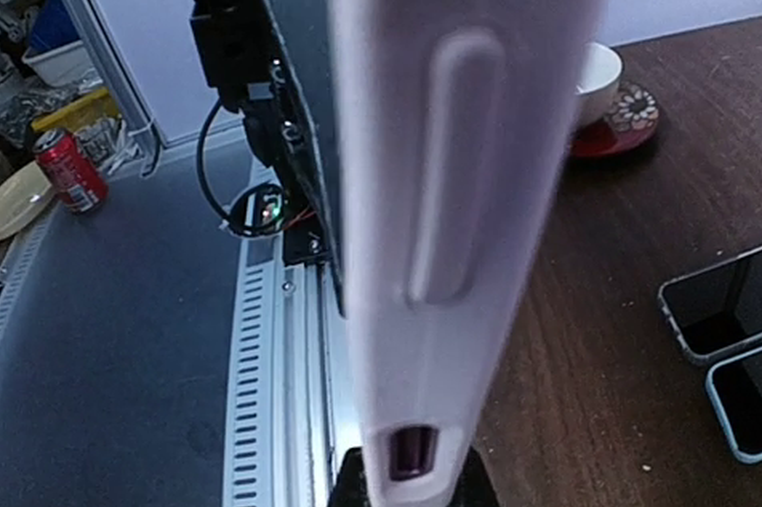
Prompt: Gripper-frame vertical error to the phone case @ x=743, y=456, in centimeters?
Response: 17 cm down.

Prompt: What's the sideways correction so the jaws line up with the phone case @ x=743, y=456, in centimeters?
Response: 20 cm to the right.

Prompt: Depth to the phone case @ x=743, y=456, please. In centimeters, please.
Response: 27 cm.

